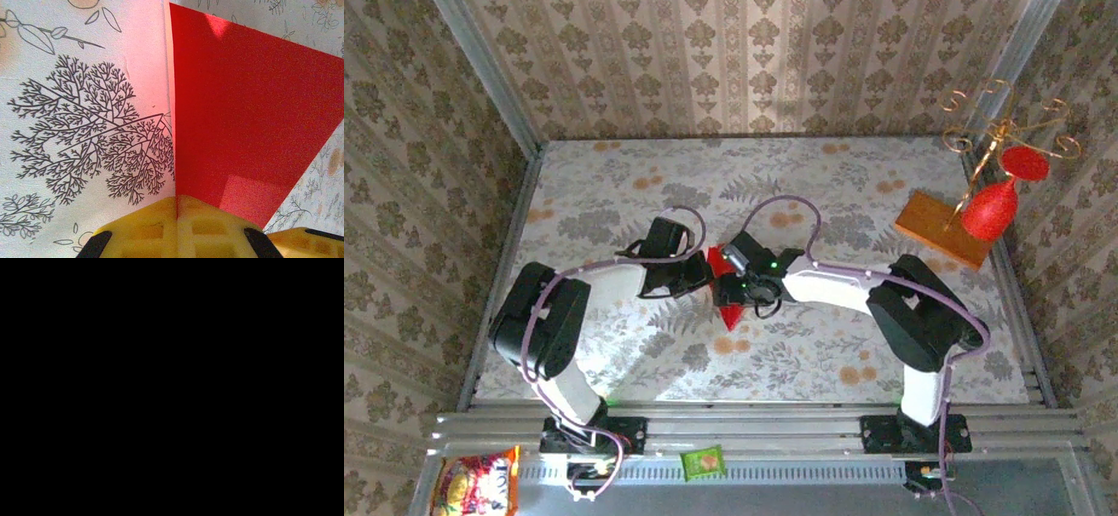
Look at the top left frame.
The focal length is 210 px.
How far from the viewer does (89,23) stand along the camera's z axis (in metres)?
0.080

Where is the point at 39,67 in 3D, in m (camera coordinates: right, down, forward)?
(-0.047, -0.022, 0.074)

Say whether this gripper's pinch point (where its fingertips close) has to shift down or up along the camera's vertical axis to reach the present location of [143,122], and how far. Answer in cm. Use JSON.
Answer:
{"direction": "up", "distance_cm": 3.7}

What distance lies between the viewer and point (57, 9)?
0.241 ft

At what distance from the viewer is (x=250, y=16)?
0.438 feet

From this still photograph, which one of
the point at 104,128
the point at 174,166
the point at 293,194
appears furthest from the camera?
the point at 293,194

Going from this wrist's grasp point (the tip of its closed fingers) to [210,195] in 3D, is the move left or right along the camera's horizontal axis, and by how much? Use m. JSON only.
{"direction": "right", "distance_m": 0.021}

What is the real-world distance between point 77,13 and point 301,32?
177mm

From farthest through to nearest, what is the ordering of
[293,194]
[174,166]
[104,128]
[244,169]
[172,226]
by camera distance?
[293,194] → [244,169] → [174,166] → [104,128] → [172,226]

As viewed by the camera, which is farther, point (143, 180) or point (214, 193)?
point (214, 193)

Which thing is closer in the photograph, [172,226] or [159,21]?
[172,226]

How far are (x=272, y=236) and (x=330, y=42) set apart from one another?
198 mm

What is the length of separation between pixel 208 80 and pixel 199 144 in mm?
37

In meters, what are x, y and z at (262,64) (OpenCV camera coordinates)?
(0.054, -0.039, 0.127)

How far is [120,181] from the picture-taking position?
3.92 inches

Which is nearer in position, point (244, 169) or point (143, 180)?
point (143, 180)

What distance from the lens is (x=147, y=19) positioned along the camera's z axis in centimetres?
9.4

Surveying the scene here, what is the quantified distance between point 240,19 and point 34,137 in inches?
5.07

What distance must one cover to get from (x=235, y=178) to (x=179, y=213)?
7.5 centimetres

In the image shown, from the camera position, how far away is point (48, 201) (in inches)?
3.25

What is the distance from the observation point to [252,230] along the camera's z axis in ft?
0.203

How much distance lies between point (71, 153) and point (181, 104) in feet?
0.192

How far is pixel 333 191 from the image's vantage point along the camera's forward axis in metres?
0.304

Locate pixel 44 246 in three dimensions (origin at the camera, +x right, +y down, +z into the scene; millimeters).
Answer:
(-53, 48, 84)

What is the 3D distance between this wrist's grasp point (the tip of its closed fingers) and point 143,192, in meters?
0.023

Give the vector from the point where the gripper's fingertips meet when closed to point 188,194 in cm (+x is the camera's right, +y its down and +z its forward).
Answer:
(0.7, 0.5, 3.1)

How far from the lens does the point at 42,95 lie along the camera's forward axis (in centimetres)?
7.5
